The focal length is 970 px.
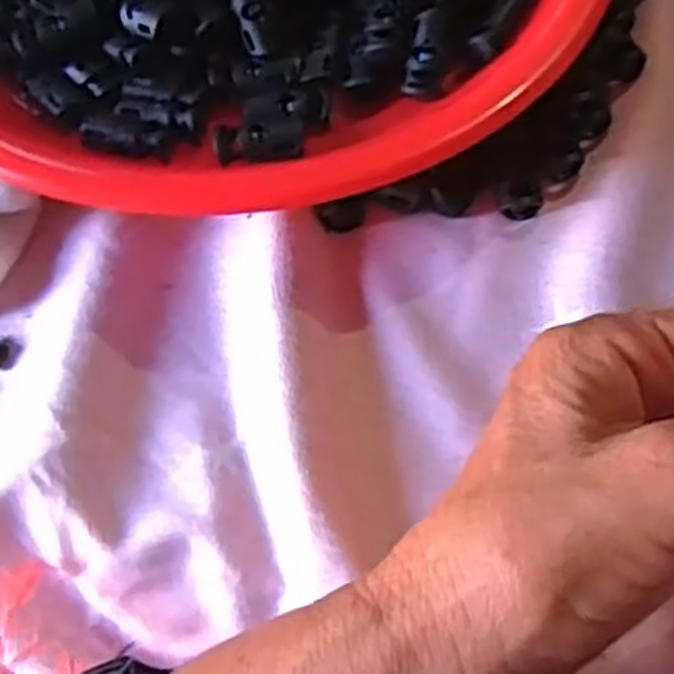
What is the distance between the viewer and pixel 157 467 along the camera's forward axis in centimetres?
28.7

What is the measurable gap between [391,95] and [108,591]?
0.173 m

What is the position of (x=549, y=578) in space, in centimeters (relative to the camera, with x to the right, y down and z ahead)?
(4.1, 4.6, 18.7)

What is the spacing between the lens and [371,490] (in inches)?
10.97

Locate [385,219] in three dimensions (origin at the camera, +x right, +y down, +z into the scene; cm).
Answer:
(1.6, -3.8, 31.4)

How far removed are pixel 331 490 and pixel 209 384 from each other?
53mm

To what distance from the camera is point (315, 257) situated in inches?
11.95

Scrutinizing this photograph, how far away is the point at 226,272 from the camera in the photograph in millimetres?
309

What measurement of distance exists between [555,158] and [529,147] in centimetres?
1.0

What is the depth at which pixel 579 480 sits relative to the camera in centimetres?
19.4

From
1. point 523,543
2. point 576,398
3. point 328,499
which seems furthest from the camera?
point 328,499

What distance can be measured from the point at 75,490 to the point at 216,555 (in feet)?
0.145

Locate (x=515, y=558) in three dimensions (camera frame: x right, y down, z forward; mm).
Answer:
(35, 43, 190)

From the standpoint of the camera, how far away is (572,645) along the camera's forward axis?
192 millimetres

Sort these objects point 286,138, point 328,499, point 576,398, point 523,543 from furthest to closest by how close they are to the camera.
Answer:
point 286,138, point 328,499, point 576,398, point 523,543

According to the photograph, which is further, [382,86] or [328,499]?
[382,86]

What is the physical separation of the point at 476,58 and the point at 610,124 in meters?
0.052

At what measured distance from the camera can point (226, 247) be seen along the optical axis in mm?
312

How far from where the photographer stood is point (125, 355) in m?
0.297

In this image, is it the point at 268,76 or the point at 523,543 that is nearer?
the point at 523,543

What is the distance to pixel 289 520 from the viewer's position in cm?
27.9

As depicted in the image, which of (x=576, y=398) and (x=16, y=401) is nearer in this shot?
(x=576, y=398)

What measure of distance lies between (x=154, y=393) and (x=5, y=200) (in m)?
0.072
